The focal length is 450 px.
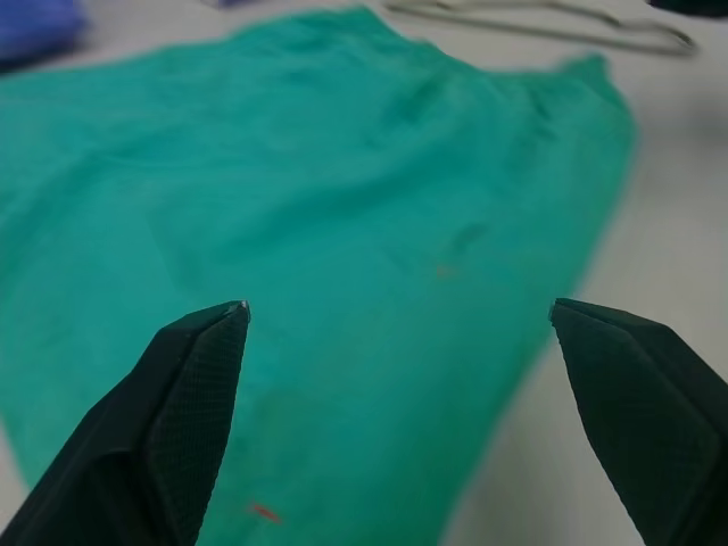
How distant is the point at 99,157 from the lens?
26.9 centimetres

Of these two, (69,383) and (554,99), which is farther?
(554,99)

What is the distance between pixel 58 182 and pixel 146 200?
0.061 metres

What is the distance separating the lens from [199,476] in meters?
0.072

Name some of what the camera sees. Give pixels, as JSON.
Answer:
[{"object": "shorts", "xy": [340, 229]}]

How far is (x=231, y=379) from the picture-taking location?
9.2 cm

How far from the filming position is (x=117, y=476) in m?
0.057

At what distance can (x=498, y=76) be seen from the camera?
0.291m

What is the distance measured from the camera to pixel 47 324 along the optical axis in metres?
0.191

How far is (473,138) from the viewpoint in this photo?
0.248 m

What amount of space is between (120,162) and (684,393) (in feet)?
0.954

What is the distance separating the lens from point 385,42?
35.2 centimetres

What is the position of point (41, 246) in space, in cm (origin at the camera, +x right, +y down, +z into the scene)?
(-16.1, -1.4, 22.2)

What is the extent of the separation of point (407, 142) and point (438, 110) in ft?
0.119

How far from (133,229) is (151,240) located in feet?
0.049

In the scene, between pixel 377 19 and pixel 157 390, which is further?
pixel 377 19

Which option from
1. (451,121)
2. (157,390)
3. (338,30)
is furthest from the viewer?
(338,30)

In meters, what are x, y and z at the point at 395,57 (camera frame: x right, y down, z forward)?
(0.023, -0.161, 0.329)
